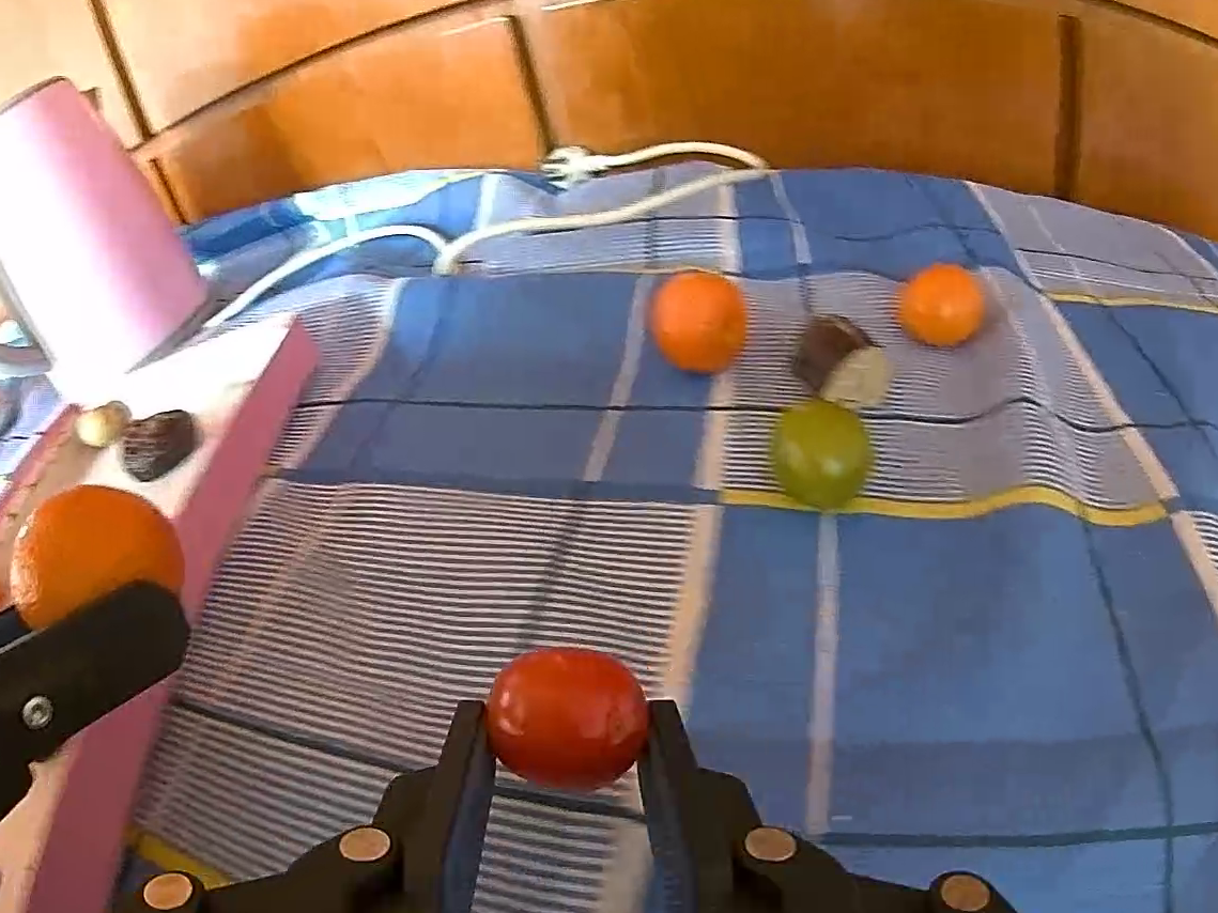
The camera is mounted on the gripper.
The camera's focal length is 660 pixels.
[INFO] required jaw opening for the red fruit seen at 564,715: 2.8 cm
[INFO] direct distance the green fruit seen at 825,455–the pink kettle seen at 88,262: 44.5 cm
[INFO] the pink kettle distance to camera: 32.2 cm
